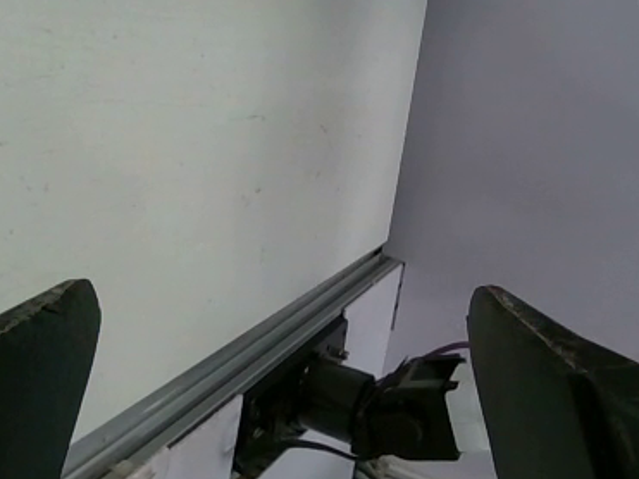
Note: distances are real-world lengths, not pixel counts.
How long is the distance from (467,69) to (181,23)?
49.5 cm

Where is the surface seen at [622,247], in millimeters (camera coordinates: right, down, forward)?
(331, 8, 744)

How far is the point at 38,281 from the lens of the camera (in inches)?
11.20

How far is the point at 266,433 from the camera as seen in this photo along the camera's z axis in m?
0.55

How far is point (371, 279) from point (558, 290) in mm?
218

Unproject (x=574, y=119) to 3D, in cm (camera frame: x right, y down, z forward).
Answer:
(27.5, -13.0, 73.1)

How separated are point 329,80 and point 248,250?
0.15 metres

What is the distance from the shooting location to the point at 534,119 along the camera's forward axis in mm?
746

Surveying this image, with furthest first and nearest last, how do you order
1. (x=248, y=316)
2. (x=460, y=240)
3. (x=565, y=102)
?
(x=460, y=240)
(x=565, y=102)
(x=248, y=316)

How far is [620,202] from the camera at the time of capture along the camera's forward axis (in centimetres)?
73.4

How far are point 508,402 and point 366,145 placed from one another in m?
0.53

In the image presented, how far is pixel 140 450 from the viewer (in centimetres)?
39.3

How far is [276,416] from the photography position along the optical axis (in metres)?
0.56

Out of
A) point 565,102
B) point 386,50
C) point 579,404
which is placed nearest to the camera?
point 579,404

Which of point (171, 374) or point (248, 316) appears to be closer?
point (171, 374)

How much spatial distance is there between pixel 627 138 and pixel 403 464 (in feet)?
1.54

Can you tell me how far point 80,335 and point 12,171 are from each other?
145mm

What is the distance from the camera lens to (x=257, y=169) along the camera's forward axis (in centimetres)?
44.5

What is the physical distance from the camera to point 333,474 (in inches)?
31.89

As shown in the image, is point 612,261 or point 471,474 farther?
point 471,474

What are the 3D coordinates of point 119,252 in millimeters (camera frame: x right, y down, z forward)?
(-98, 6, 331)

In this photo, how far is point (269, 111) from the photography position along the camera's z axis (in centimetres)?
44.1

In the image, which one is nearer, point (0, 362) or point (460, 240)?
point (0, 362)
